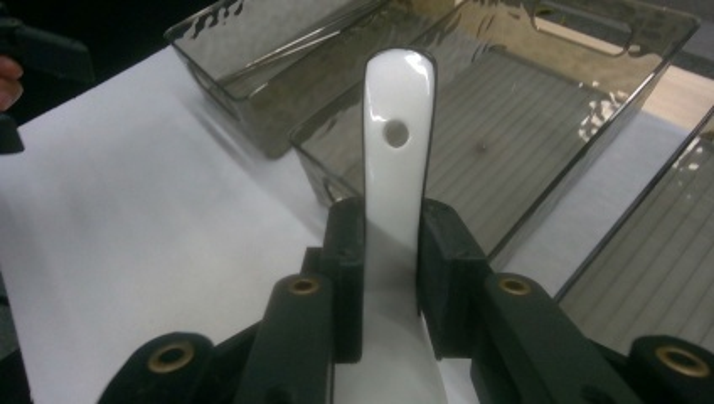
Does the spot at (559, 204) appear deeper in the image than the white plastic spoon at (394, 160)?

Yes

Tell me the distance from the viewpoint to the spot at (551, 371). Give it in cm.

Approximately 4.8 centimetres

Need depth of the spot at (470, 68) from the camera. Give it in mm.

Approximately 368 millimetres

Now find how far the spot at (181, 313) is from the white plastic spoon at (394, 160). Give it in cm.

Approximately 25.3 centimetres

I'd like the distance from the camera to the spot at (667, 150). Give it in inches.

Approximately 11.3 inches

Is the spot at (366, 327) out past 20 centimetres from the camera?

No

